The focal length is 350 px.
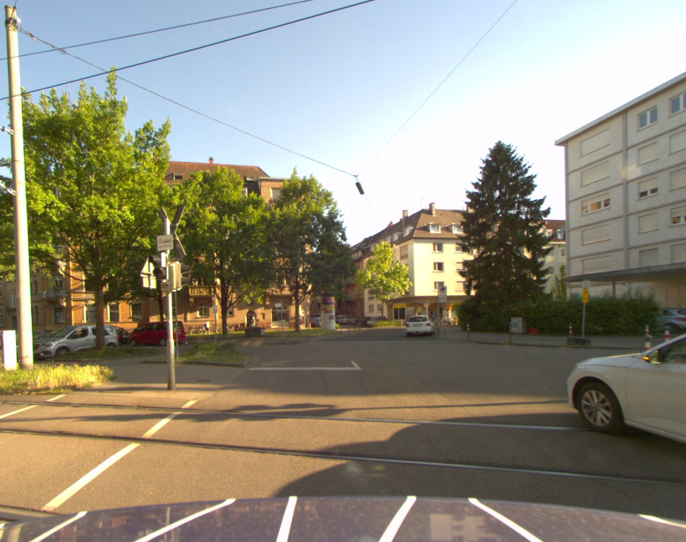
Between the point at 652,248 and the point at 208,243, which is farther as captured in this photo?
the point at 652,248

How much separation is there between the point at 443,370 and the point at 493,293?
18993mm

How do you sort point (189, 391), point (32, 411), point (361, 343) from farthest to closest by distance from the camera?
point (361, 343)
point (189, 391)
point (32, 411)

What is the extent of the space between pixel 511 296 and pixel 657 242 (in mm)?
15532

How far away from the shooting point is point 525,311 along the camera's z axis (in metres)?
25.1

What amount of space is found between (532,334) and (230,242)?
26.0 metres

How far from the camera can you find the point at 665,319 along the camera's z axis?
71.0 ft

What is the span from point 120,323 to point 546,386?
42.6 m

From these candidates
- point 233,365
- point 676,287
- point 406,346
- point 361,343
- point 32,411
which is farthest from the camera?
point 676,287

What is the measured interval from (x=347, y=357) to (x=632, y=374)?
1035 cm

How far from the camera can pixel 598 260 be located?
38.0 metres

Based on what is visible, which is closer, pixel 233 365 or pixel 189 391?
pixel 189 391

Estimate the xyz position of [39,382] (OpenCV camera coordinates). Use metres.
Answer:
(-7.02, 2.51, 6.90)

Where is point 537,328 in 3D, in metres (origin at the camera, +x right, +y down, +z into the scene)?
(12.42, 3.90, 24.67)

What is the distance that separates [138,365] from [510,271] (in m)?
25.0

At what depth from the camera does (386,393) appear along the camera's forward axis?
7.20 metres

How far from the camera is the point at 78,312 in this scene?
36167 millimetres

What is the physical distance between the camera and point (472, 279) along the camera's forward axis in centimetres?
2967

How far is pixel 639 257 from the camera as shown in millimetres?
34835

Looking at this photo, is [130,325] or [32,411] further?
[130,325]

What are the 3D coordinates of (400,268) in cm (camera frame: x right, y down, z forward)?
(766, -11, 5266)

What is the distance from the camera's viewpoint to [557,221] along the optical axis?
67.4 meters

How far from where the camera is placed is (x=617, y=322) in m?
22.7
